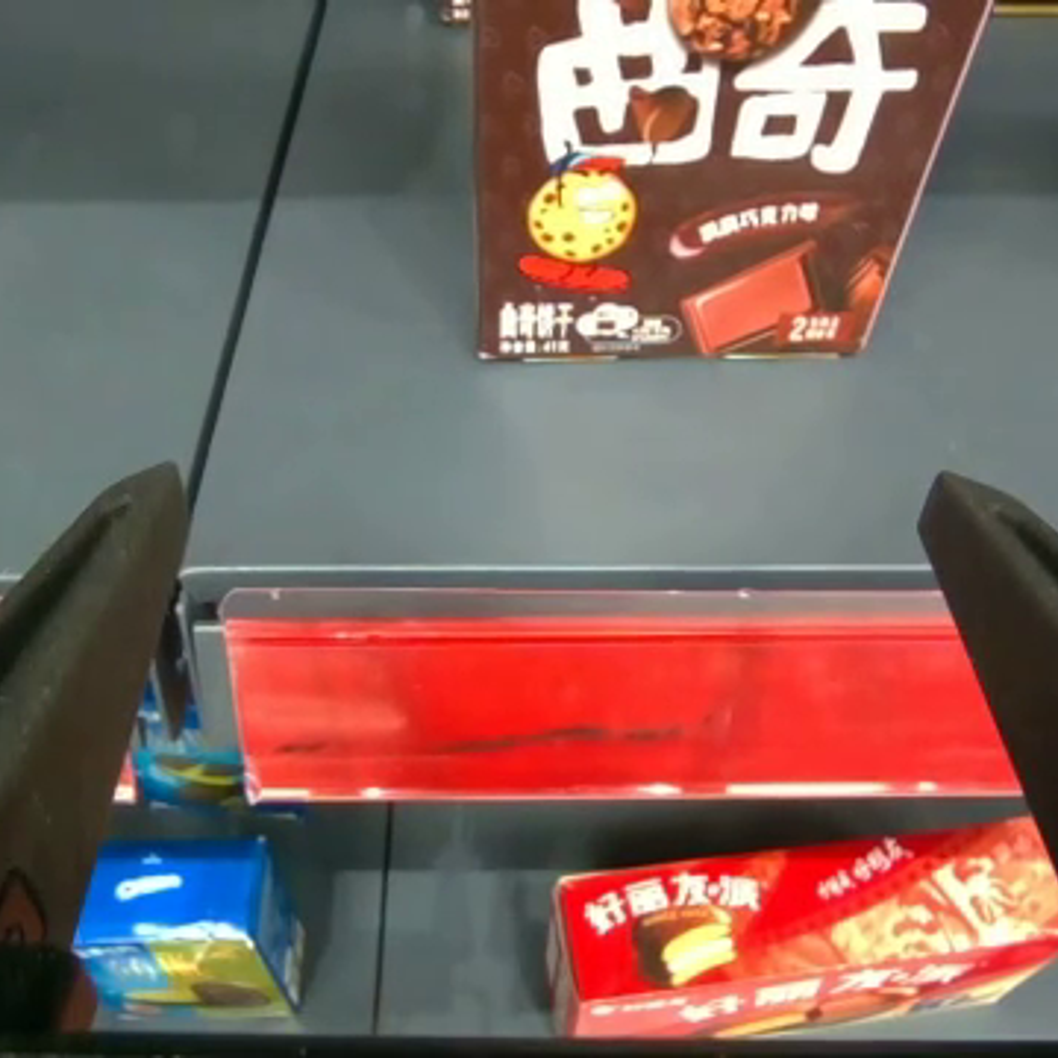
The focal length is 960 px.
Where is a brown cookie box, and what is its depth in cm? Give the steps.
Pixel: (733, 177)
Opposite edges: (477, 180), (927, 180)
Size in pixels = 927 - 477 = 450 px
Real size ≈ 8.7 cm
Distance from the camera = focal length × real size / size in pixels = 960 × 8.7 / 450 = 18.6 cm
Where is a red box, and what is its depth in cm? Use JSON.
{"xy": [821, 927], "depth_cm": 44.0}
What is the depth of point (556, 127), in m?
0.178
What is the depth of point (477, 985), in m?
0.534
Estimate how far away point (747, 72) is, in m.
0.170
